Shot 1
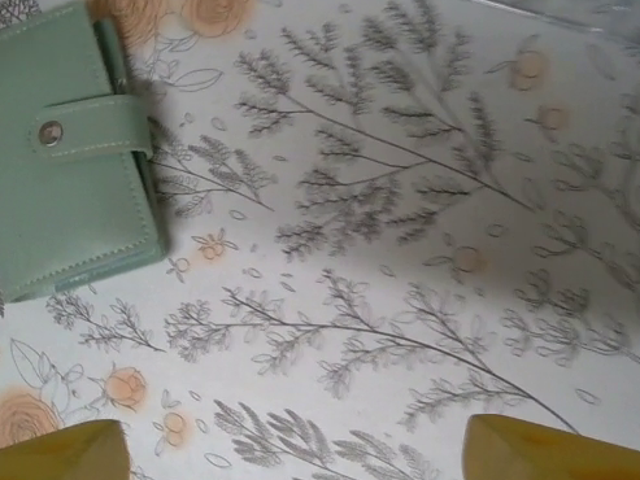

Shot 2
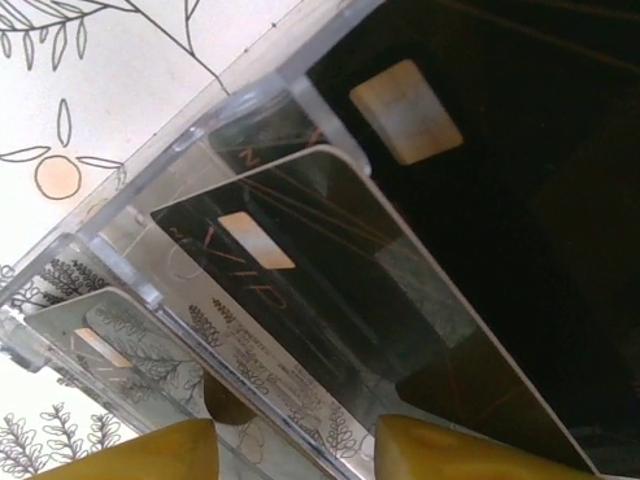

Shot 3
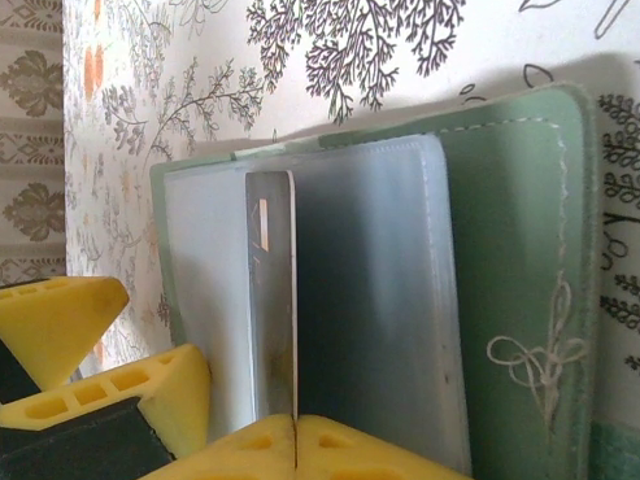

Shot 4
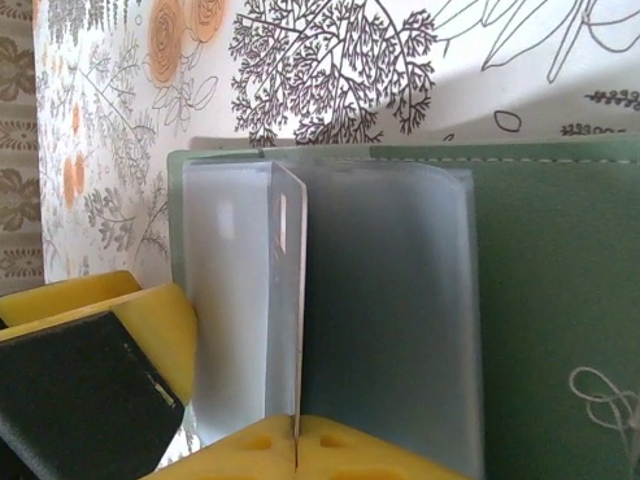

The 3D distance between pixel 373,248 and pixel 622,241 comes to 4.3 cm.
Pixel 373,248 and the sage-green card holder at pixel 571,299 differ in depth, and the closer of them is the sage-green card holder at pixel 571,299.
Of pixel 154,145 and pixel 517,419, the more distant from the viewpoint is pixel 154,145.
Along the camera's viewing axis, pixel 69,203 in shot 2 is 10.5 cm out.
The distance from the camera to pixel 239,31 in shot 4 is 15.6 cm.
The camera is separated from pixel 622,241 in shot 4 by 7.0 cm.
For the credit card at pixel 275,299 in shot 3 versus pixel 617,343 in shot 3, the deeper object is the credit card at pixel 275,299 in shot 3.
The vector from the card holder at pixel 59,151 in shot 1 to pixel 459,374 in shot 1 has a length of 17.0 cm.
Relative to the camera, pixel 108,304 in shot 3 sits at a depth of 24.2 cm.
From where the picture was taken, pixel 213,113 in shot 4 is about 17.2 cm away.
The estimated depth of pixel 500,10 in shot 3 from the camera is 7.6 cm.
